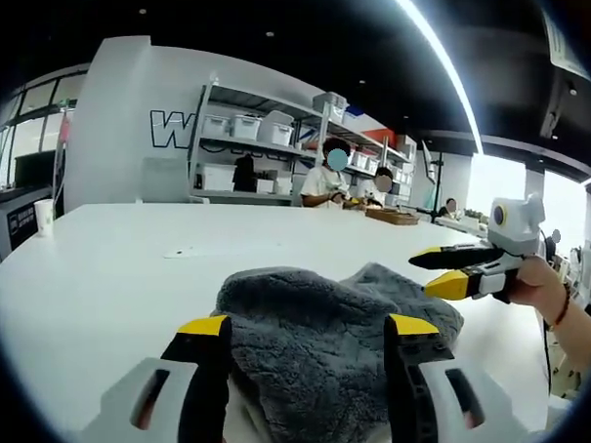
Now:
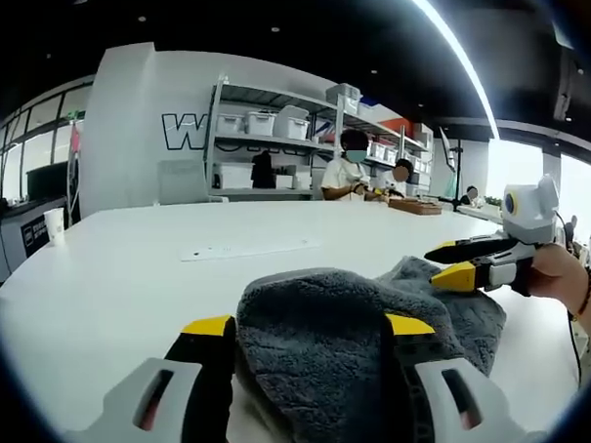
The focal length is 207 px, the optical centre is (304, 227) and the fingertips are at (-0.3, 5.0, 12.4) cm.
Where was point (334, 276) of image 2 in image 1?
[297, 274]
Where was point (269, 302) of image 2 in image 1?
[243, 292]
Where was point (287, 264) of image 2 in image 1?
[260, 263]
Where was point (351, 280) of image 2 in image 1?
[311, 278]
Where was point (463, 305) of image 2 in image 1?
[417, 307]
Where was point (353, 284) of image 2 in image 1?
[312, 281]
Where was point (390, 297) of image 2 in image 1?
[344, 294]
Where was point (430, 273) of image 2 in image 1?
[390, 279]
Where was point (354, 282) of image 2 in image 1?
[313, 280]
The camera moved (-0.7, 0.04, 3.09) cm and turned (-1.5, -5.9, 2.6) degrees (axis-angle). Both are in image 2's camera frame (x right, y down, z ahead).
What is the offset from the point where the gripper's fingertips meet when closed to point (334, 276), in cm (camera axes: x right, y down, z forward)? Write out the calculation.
Same point in image 1: (297, 274)
Lens distortion: small
Corrected for the turn = (297, 274) rotated by (1.5, 5.9, -2.6) degrees = (320, 268)
Parallax in x = 320 - 334 = -14 px
Pixels from centre = 320 - 304 = 16 px
Depth = (focal length × move right - pixels from centre × move ahead) / parallax = (207 × (-0.7) - 16 × 3.09) / (-14) = (-144.9 - 49.44) / (-14) = -194.34 / (-14) = 13.9 cm
Right of the camera = (x - centre x) × depth / focal length = (334 - 304) × 13.9 / 207 = 2.0 cm
Down from the camera = (y - centre y) × depth / focal length = (276 - 227) × 13.9 / 207 = 3.3 cm
Offset = (right, down, depth) - fingertips = (2.0, 3.3, 13.9) - (-0.3, 5.0, 12.4) = (2.3, -1.7, 1.5) cm
Between the fingers? maybe
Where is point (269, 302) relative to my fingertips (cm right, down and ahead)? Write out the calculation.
Same point in image 1: (243, 292)
Lens distortion: too large to triangulate
Depth ≈ 12.0 cm
Right of the camera ≈ -2.2 cm
Down from the camera ≈ 4.6 cm
Offset = (right, down, depth) - fingertips = (-2.2, 4.6, 12.0) - (-0.3, 5.0, 12.4) = (-1.9, -0.4, -0.4) cm
Between the fingers? yes
